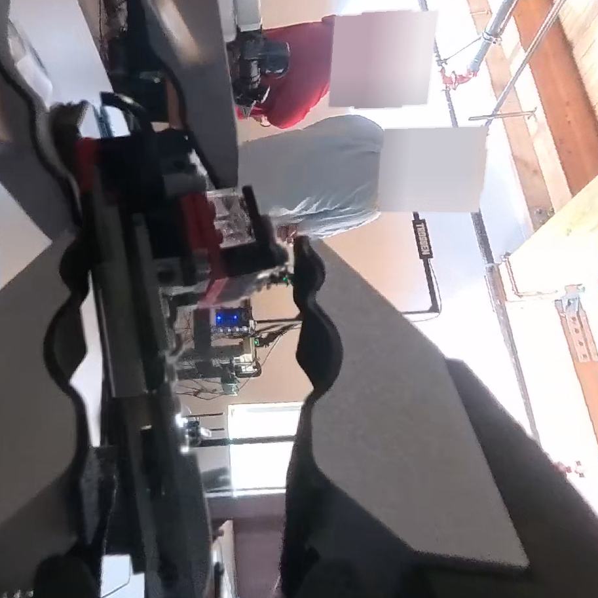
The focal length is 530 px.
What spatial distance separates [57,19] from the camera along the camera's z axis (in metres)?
0.410

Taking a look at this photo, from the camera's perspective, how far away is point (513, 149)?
452.9 cm

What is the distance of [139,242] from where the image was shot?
0.117 meters

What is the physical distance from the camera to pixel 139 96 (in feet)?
3.589

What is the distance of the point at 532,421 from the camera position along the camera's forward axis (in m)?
3.928

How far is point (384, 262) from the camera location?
4.291m
